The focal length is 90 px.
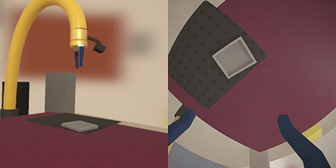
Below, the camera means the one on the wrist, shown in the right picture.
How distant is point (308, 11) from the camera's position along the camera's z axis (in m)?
0.219

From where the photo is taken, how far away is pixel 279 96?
36.6 centimetres

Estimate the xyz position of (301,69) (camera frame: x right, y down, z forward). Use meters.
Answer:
(0.194, -0.057, 0.319)

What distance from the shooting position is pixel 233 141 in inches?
83.23

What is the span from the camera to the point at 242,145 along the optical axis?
88.95 inches

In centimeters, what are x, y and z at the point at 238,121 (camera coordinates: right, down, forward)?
(-6.3, 18.2, 41.9)

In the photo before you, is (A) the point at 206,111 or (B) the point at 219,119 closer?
(A) the point at 206,111

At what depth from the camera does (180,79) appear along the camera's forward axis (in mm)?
301

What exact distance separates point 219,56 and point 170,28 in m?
1.528

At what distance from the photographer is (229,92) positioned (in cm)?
34.2

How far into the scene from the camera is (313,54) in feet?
0.966

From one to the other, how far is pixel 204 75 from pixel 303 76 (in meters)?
0.384

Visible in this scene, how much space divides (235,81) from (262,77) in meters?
0.097

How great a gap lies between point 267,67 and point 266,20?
0.516ft

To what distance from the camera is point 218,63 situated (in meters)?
0.280

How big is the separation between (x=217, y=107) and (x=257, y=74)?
22.3 centimetres

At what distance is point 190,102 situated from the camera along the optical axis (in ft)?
1.167

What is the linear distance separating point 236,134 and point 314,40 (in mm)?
602

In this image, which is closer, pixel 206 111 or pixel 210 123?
pixel 206 111

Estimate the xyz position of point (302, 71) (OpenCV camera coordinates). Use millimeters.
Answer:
(200, -51, 323)
